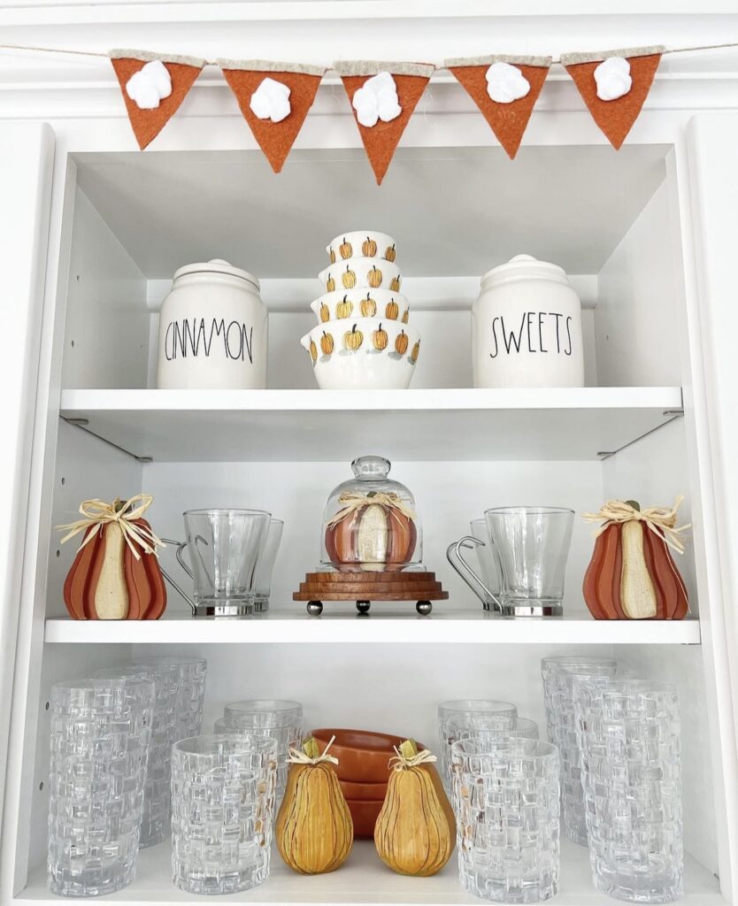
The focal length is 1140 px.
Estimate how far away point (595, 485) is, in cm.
126.7
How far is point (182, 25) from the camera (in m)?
1.002
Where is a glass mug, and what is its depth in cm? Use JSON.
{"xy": [518, 559], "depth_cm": 106.9}
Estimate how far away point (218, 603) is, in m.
1.080
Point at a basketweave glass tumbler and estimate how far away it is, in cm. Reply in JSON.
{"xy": [96, 783], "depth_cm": 94.3}
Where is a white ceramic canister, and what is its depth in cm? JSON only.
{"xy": [526, 327], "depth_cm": 107.3}
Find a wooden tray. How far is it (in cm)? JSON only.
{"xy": [370, 590], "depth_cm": 105.7}
